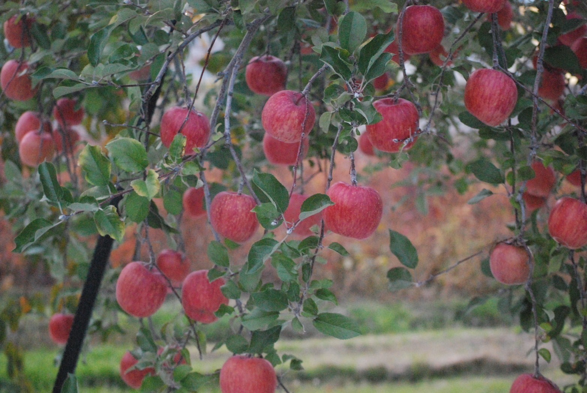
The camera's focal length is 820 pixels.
Relative to the camera, the ripe red apple near (353, 210) sits at a depth of 45.1 in.
In this image, the depth of the green leaf near (336, 325) is roughly 44.4 in.
From the lens, the surface at (342, 200) is about 45.2 in away.
The surface at (375, 67) sits 42.3 in from the camera.
Measured from the camera, the surface at (102, 177) is 42.9 in away.
The surface at (197, 0) has a depth from the camera of 46.4 in.
A string stretched from the ripe red apple near (353, 210) to the green leaf near (336, 325) would measure 6.4 in.
